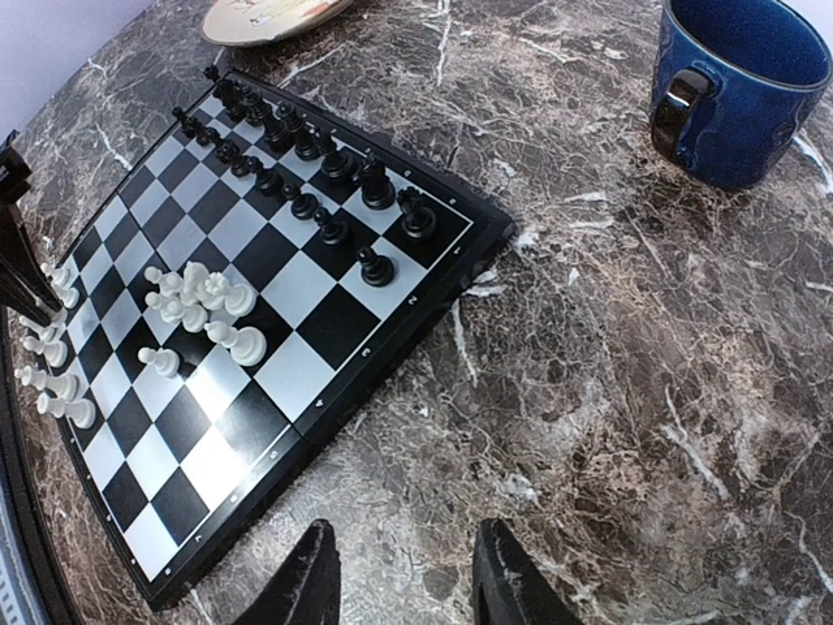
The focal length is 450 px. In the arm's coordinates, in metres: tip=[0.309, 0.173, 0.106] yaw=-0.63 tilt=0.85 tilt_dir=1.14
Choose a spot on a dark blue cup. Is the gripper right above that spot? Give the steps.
Dark blue cup: at (750, 61)
Spot straight below the gripper: (457, 511)
Error right in the picture: about 0.192 m
Error up in the picture: about 0.209 m
Picture right, in the arm's axes = (cos(yaw), sin(yaw)) = (cos(-0.63), sin(-0.63)) = (0.808, -0.589)
Picture up, in the arm's axes = (-sin(yaw), cos(yaw)) = (0.589, 0.808)
Move = error right * picture right + error up * picture up = 0.192 * (0.808, -0.589) + 0.209 * (0.589, 0.808) = (0.278, 0.056) m
New position = tip + move = (0.309, 0.173) + (0.278, 0.056) = (0.587, 0.229) m
Length of the move = sqrt(0.278^2 + 0.056^2) = 0.284 m
Lined up (within 0.02 m)? 0.284 >= 0.02, so no
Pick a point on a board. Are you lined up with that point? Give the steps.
Board: at (184, 456)
Spot straight below the gripper: (457, 511)
Error right in the picture: about -0.139 m
Error up in the picture: about 0.021 m
Picture right, in the arm's axes = (cos(yaw), sin(yaw)) = (cos(-0.63), sin(-0.63)) = (0.808, -0.589)
Picture up, in the arm's axes = (-sin(yaw), cos(yaw)) = (0.589, 0.808)
Move = error right * picture right + error up * picture up = -0.139 * (0.808, -0.589) + 0.021 * (0.589, 0.808) = (-0.100, 0.099) m
New position = tip + move = (0.309, 0.173) + (-0.100, 0.099) = (0.209, 0.272) m
Length of the move = sqrt((-0.100)^2 + 0.099^2) = 0.141 m
Lined up (within 0.02 m)? 0.141 >= 0.02, so no
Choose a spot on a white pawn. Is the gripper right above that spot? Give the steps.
White pawn: at (244, 344)
Spot straight below the gripper: (457, 511)
Error right in the picture: about -0.098 m
Error up in the picture: about 0.077 m
Picture right, in the arm's axes = (cos(yaw), sin(yaw)) = (cos(-0.63), sin(-0.63)) = (0.808, -0.589)
Picture up, in the arm's axes = (-sin(yaw), cos(yaw)) = (0.589, 0.808)
Move = error right * picture right + error up * picture up = -0.098 * (0.808, -0.589) + 0.077 * (0.589, 0.808) = (-0.034, 0.120) m
New position = tip + move = (0.309, 0.173) + (-0.034, 0.120) = (0.275, 0.293) m
Length of the move = sqrt((-0.034)^2 + 0.120^2) = 0.125 m
Lined up (within 0.02 m)? 0.125 >= 0.02, so no
